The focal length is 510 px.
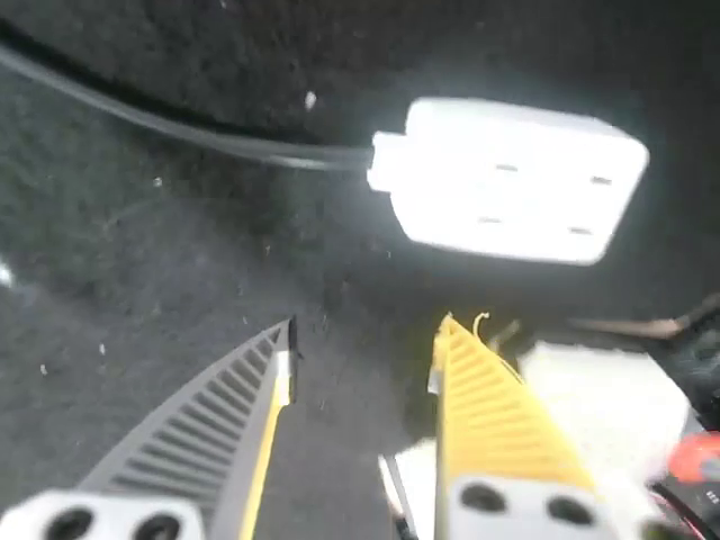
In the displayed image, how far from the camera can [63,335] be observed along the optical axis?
142 millimetres

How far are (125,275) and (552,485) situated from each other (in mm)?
111

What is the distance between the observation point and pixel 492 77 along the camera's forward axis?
12.1 centimetres

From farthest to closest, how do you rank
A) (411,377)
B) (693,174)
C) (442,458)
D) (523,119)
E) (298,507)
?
(298,507), (411,377), (693,174), (523,119), (442,458)

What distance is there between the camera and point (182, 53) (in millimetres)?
110

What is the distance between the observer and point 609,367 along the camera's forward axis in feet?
0.526

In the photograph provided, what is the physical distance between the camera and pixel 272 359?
0.113 m

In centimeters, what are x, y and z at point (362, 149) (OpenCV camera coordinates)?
(0.4, -2.8, 12.5)

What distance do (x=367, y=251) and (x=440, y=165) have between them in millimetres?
33

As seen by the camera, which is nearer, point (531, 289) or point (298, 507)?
point (531, 289)

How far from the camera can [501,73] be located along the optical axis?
0.121 m

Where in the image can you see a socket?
(513,180)

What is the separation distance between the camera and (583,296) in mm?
158

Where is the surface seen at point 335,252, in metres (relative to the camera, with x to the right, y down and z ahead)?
(-0.003, -0.003, 0.139)

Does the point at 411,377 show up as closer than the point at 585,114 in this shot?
No

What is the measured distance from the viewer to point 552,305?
0.158 meters

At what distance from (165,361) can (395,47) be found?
0.107m
